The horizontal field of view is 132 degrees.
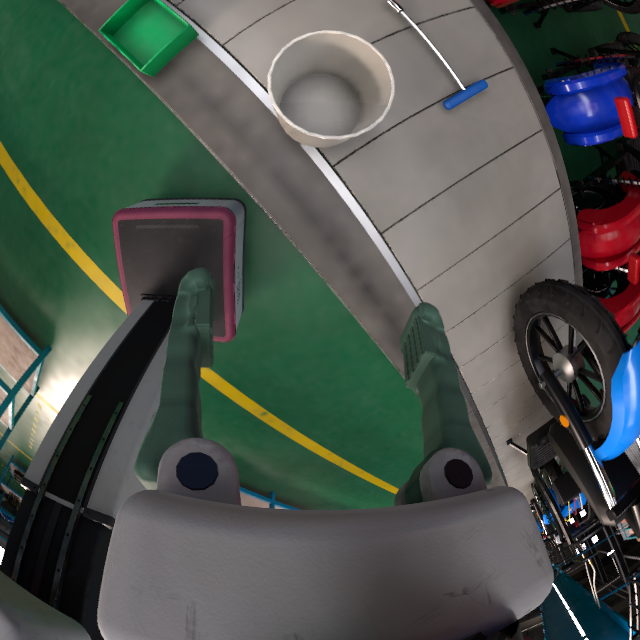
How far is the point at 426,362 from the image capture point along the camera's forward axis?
108mm

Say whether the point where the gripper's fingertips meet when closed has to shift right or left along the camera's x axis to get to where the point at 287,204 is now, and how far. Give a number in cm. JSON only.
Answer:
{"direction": "left", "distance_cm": 5.4}

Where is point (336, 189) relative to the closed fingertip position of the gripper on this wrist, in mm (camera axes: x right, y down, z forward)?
(31, -219, 305)

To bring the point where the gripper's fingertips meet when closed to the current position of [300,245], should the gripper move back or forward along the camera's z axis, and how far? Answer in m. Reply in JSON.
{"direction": "forward", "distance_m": 0.358}

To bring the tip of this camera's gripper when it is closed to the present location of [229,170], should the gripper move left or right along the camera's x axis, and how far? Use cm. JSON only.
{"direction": "left", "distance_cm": 15.2}

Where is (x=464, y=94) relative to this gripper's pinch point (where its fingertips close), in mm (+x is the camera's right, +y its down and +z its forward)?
(259, -395, 195)

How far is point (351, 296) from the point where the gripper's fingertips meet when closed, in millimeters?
430

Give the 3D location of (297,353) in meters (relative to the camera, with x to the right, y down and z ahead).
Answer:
(-0.097, 0.145, 1.195)

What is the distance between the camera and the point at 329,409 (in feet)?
4.642

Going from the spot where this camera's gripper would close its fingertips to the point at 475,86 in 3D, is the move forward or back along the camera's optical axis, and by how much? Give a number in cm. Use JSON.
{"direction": "forward", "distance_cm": 18.4}

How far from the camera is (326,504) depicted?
2.204 metres

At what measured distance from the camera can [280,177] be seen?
0.424m

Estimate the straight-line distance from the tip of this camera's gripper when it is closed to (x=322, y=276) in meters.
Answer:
0.404

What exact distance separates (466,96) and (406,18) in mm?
181

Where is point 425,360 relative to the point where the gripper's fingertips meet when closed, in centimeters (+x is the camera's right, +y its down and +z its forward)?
(4.6, 2.2, -2.8)

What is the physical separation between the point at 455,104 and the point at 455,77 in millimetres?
58

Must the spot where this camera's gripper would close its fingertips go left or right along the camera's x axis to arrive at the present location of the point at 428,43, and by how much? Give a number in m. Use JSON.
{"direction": "right", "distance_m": 0.190}

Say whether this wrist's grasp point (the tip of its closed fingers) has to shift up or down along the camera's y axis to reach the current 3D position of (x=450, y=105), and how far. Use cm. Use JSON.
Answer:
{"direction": "up", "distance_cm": 36.8}

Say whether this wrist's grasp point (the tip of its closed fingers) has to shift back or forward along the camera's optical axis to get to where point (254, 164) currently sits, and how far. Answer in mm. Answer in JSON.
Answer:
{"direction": "forward", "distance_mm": 272}

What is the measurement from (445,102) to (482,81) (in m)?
0.104
